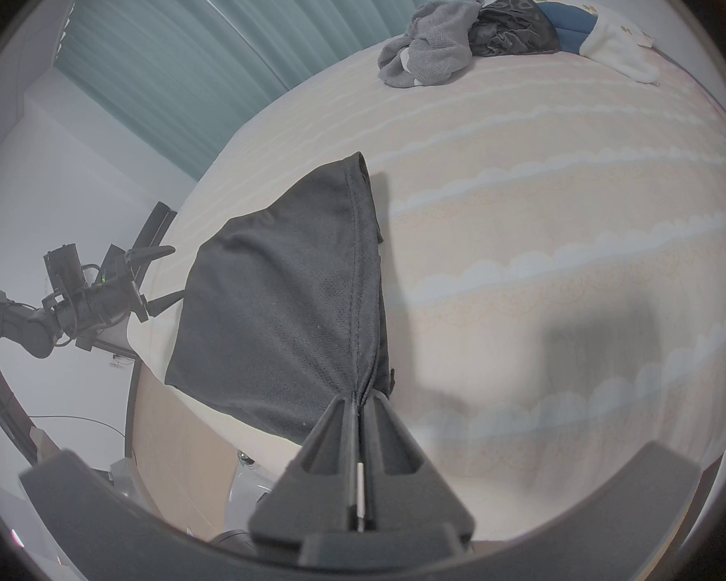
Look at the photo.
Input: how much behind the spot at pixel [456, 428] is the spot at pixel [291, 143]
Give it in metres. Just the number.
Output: 0.254
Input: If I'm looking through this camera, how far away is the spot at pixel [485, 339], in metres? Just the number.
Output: 0.100
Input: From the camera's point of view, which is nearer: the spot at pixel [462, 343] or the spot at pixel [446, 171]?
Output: spot at pixel [462, 343]
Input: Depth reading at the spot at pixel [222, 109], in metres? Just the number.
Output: 1.170
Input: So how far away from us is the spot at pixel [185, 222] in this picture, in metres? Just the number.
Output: 0.561
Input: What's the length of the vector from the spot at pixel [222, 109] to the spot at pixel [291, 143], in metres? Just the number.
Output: 1.757
